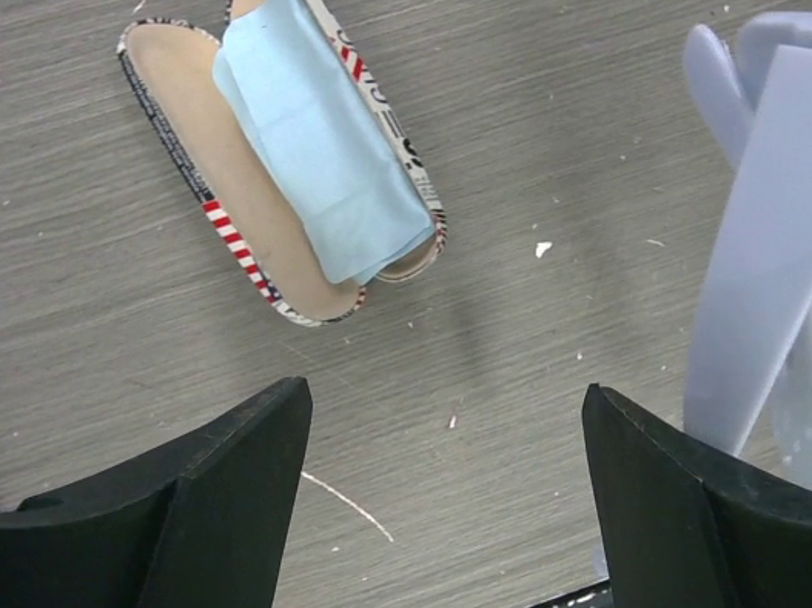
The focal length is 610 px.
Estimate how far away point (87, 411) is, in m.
0.308
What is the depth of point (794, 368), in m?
0.133
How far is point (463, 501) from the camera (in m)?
0.331
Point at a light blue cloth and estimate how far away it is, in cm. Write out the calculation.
Position in the image: (318, 139)
Edges: (246, 15), (388, 264)
Size in the image = √((388 − 246)² + (264 − 15)²) = 287 px
True size ≈ 14.0 cm
Distance from the camera = focal length × true size / size in the image = 610 × 14.0 / 287 = 29.8 cm
